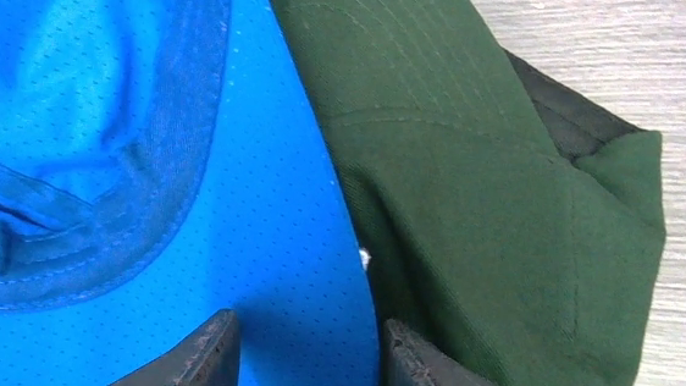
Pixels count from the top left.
The blue baseball cap @ x=68, y=188 sideways from the fingers: how far (centimetres)?
About 7.4 cm to the left, I think.

how far forward along the tool axis is the blue baseball cap @ x=68, y=188 relative to the finger tips
Use centimetres.
About 4.0 cm along the axis.

